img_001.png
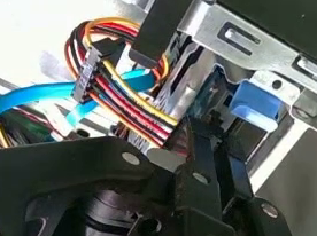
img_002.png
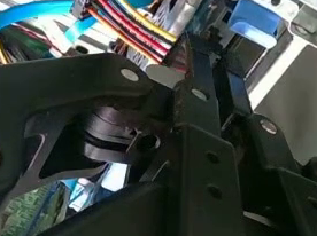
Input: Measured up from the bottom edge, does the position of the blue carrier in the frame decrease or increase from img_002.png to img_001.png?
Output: Decrease.
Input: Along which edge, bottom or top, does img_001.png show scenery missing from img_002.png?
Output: Top.
